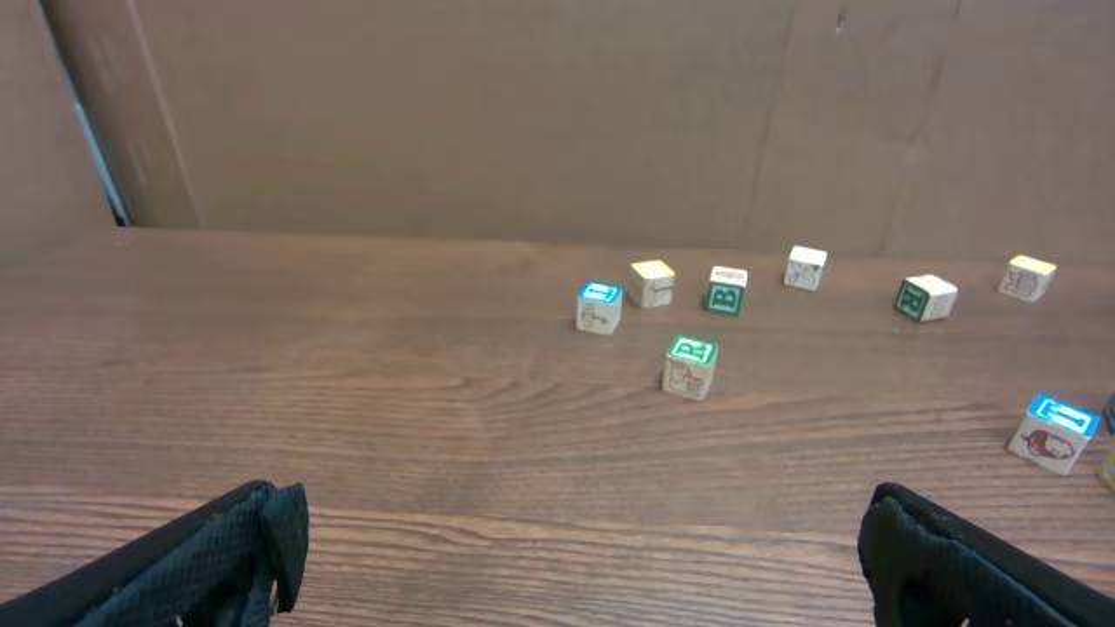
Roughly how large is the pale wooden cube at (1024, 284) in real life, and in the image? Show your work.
True size ~ 3.8 cm
Edges: (1020, 299), (1033, 259)
Size in the image = sqrt((1033 - 1020)**2 + (299 - 259)**2) = 42 px
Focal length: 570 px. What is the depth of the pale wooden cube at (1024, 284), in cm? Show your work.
Distance from the camera = focal length * true size / size in the image = 570 * 3.8 / 42 = 51.6 cm
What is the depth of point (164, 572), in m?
0.067
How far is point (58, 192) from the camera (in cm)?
62.6
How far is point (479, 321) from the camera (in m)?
0.477
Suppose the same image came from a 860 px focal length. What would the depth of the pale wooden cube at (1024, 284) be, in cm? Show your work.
Distance from the camera = focal length * true size / size in the image = 860 * 3.8 / 42 = 77.8 cm
